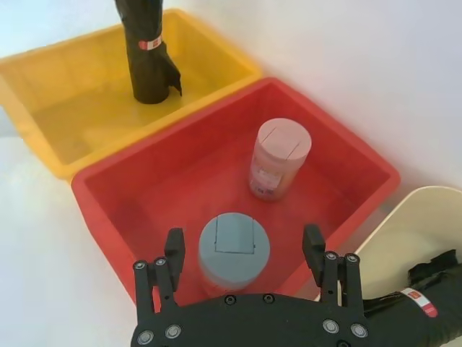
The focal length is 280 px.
**Grasp planning: width of the pink jar located at (278,160)?
A) 1 cm
B) 5 cm
C) 2 cm
D) 3 cm**
B) 5 cm

**distance from camera to the grey-lidded jar located at (232,246)?
A) 28 cm
B) 19 cm**
B) 19 cm

**Estimate the physical length of the pink jar located at (278,160) from the picture.
A) 19 cm
B) 9 cm
C) 13 cm
D) 6 cm**
B) 9 cm

